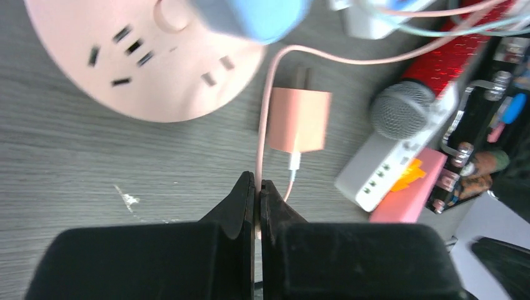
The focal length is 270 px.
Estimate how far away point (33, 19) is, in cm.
9.4
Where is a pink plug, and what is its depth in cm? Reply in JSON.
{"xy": [300, 119], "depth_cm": 18.1}
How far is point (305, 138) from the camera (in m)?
0.190
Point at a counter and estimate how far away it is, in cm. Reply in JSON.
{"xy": [74, 169], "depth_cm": 14.8}
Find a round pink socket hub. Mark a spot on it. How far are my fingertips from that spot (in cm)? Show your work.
Where the fingertips would meet: at (259, 184), depth: about 14.9 cm
Round pink socket hub: at (144, 69), depth: about 11.9 cm
Forward = object depth - fingertip depth = 11.9 - 14.9 = -3.0 cm
Right of the fingertips: about -5.1 cm
Down from the fingertips: about -5.5 cm
Distance = sqrt(forward^2 + right^2 + down^2) = sqrt((-3.0)^2 + (-5.1)^2 + (-5.5)^2) = 8.1 cm
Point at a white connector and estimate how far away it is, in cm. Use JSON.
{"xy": [294, 162], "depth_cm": 20.4}
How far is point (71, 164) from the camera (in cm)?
14.6
